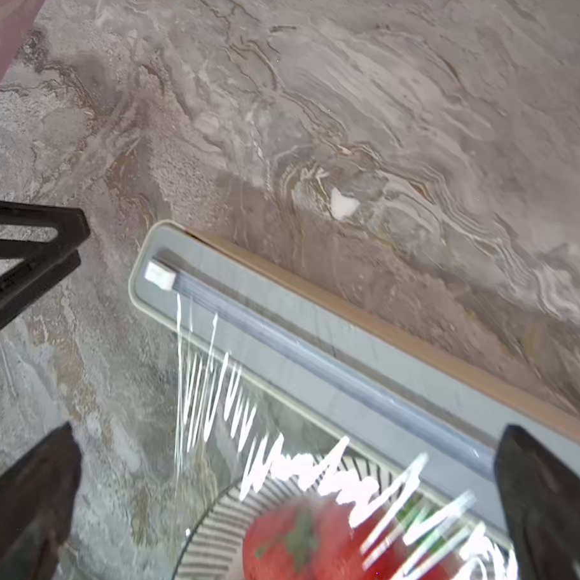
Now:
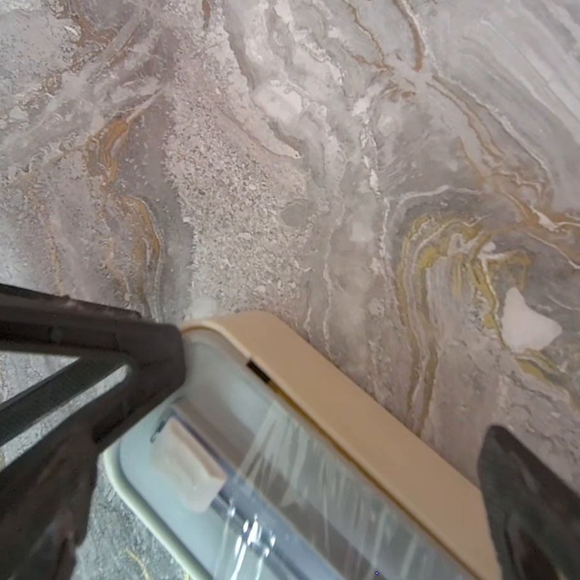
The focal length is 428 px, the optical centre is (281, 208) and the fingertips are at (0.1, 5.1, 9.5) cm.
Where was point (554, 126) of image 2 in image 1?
[344, 102]
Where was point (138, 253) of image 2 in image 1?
[141, 224]
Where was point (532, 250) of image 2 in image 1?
[341, 166]
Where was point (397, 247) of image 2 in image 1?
[275, 184]
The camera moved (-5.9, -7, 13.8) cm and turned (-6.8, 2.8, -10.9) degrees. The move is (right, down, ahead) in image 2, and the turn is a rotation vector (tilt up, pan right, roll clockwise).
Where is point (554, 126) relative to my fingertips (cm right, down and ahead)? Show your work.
Match in image 1: (344, 102)
Lens distortion: small
Without the rotation = (344, 102) rotated by (6.8, -2.8, 10.9) degrees = (349, 60)
Parallax in x = 349 - 554 = -205 px
Pixels from centre = 349 - 281 = 68 px
Depth = (focal length × move right - pixels from centre × move ahead) / parallax = (428 × (-5.9) - 68 × 13.8) / (-205) = (-2525.2 - 938.4) / (-205) = -3463.6 / (-205) = 16.9 cm
Right of the camera ≈ 10.8 cm
Down from the camera ≈ -3.0 cm
From the fingertips = (right, down, depth) - fingertips = (10.8, -3.0, 16.9) - (0.1, 5.1, 9.5) = (10.7, -8.1, 7.4) cm
Between the fingers? no
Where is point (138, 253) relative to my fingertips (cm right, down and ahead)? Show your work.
Match in image 1: (141, 224)
Lens distortion: small
Without the rotation = (141, 224) rotated by (6.8, -2.8, 10.9) degrees = (121, 144)
Parallax in y = 144 - 253 = -109 px
Pixels from centre = 144 - 208 = -64 px
Depth = (focal length × move down - pixels from centre × move ahead) / parallax = (428 × (-7) - (-64) × 13.8) / (-109) = (-2996 - (-883.2)) / (-109) = -2112.8 / (-109) = 19.4 cm
Right of the camera = (x - centre x) × depth / focal length = (138 - 281) × 19.4 / 428 = -6.5 cm
Down from the camera = (y - centre y) × depth / focal length = (253 - 208) × 19.4 / 428 = 2.0 cm
From the fingertips = (right, down, depth) - fingertips = (-6.5, 2.0, 19.4) - (0.1, 5.1, 9.5) = (-6.6, -3.1, 9.9) cm
Between the fingers? no
